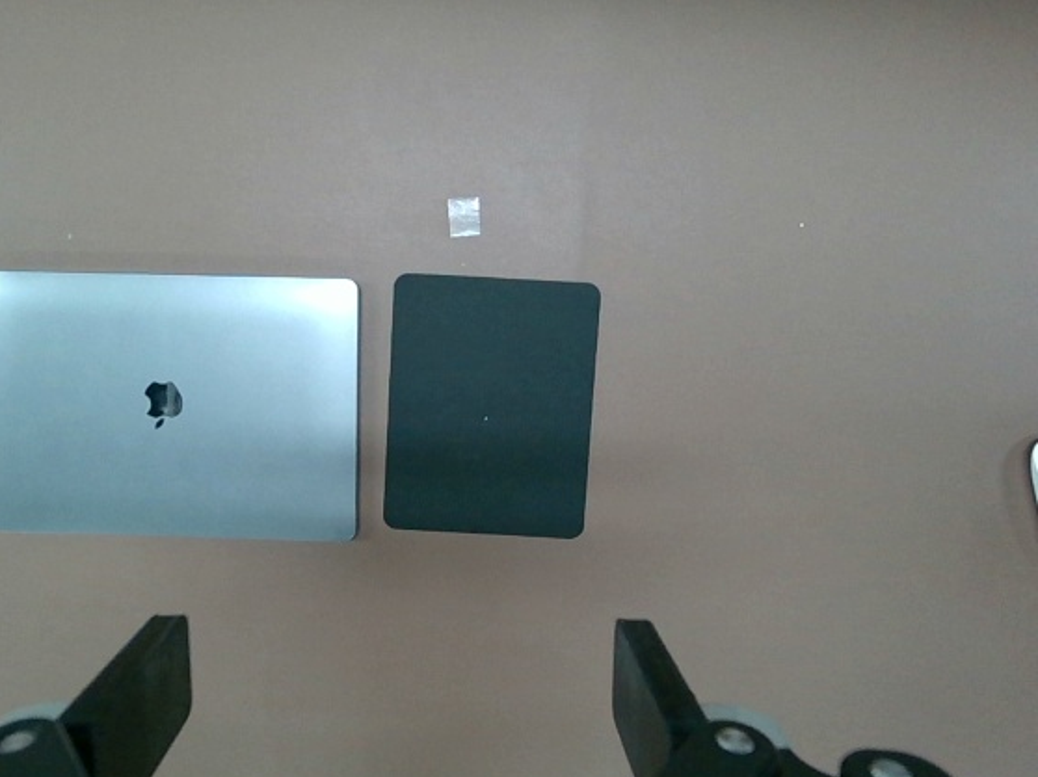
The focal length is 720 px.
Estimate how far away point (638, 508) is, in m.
0.58
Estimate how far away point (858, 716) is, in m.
0.59
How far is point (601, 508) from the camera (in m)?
0.58
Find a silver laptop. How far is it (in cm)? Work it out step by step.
Position in the image: (155, 402)
Endpoints: (164, 534), (170, 276)
Size in the image = √((170 - 164)² + (534 - 276)²) = 258 px
Real size ≈ 21.0 cm
Distance from the camera = focal length · real size / size in the image = 720 · 21.0 / 258 = 58.6 cm
